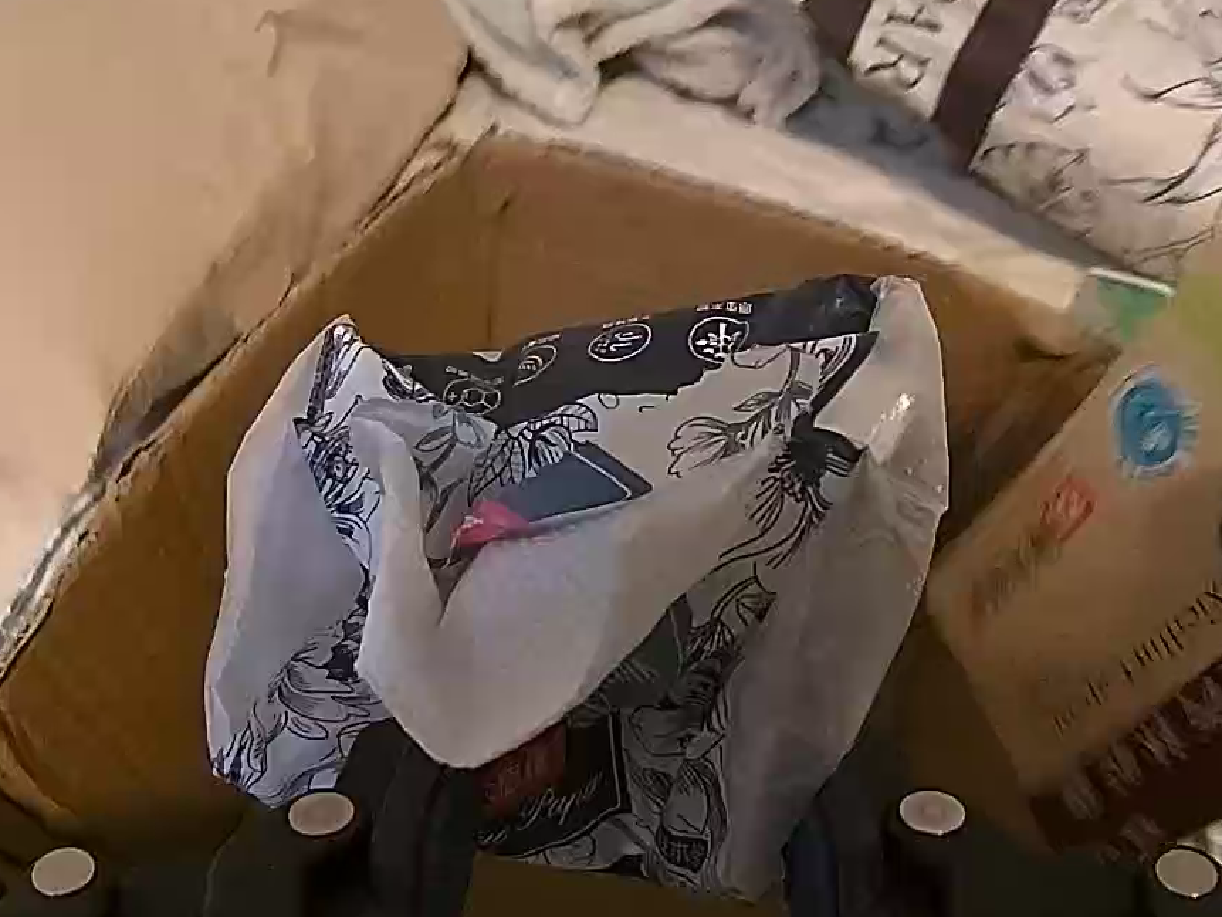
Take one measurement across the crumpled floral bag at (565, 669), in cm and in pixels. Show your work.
True size ≈ 6.7 cm
Edges: (542, 864), (608, 321)
Apparent size = √((608 − 542)² + (864 − 321)²) = 547 px
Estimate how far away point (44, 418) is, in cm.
25.9
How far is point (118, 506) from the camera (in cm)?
16.1
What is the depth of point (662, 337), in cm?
10.2
